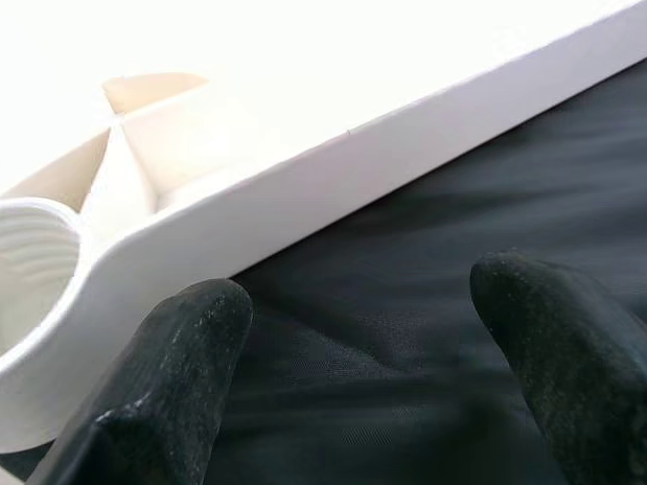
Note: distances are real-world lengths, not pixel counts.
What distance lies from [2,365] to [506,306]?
9.7cm

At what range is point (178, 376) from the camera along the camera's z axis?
62mm

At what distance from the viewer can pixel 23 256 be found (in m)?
0.122

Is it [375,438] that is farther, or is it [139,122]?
[139,122]

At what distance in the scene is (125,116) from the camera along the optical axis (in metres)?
0.175

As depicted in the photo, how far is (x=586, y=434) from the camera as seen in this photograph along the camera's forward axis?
62 millimetres

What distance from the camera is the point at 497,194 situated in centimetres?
16.7

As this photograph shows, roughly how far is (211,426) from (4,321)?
0.088 m

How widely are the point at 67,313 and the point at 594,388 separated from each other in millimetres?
91

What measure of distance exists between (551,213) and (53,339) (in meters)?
0.158

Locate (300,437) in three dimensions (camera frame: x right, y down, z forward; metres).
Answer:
(-0.006, 0.051, 0.110)

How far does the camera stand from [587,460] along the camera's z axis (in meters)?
0.063

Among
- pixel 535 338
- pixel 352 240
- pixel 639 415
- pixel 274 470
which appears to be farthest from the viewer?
pixel 352 240

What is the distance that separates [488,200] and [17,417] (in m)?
0.159

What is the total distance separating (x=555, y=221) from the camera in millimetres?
153

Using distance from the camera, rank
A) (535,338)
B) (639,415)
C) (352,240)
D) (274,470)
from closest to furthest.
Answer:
(639,415)
(535,338)
(274,470)
(352,240)

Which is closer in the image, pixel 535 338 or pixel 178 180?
pixel 535 338

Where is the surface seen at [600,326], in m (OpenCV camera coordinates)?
(0.040, 0.012, 0.061)

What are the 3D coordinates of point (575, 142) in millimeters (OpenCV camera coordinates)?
(113, -45, 189)

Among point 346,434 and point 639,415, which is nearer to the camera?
point 639,415

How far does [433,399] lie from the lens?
0.112 meters

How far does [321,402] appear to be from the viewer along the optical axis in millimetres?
116
